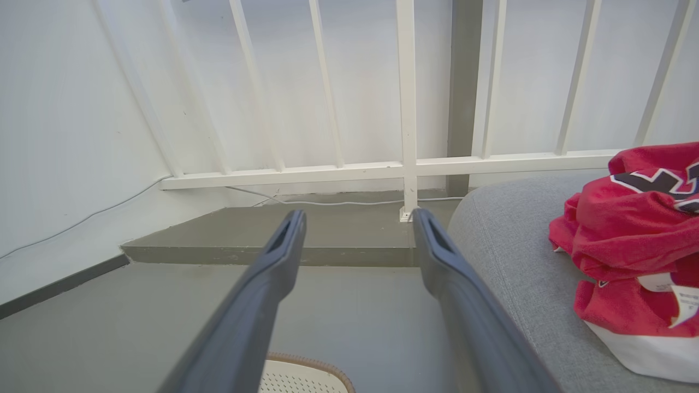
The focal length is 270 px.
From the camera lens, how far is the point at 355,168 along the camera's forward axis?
77.3 cm

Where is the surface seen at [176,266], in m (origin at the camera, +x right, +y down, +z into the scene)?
(-0.587, 0.241, 0.902)

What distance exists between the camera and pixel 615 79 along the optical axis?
745 millimetres

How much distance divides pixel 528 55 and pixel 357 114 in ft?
1.762

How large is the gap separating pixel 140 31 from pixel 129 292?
31.16 inches

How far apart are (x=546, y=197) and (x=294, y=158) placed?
0.862 meters

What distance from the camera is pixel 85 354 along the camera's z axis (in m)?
0.641

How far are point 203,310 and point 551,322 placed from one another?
777 millimetres

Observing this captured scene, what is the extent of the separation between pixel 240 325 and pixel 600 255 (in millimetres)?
261

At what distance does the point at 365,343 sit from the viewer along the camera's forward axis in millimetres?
577

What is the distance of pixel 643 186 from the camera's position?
20.6cm

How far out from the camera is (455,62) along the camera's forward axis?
2.510 feet

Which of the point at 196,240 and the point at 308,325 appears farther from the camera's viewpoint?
the point at 196,240

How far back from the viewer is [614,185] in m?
0.224

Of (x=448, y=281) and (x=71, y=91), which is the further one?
(x=71, y=91)

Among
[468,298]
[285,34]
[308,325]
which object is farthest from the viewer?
[285,34]

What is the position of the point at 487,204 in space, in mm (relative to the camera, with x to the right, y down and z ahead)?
(216, 14, 411)

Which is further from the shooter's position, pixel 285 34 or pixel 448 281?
pixel 285 34

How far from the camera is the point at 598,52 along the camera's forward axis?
715mm

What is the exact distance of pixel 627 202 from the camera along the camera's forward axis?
0.196 m

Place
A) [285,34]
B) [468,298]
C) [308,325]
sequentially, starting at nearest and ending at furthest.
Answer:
[468,298] < [308,325] < [285,34]

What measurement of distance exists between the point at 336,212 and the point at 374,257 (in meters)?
0.239

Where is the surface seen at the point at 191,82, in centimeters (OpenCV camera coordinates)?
(-46.0, -33.4, 77.1)
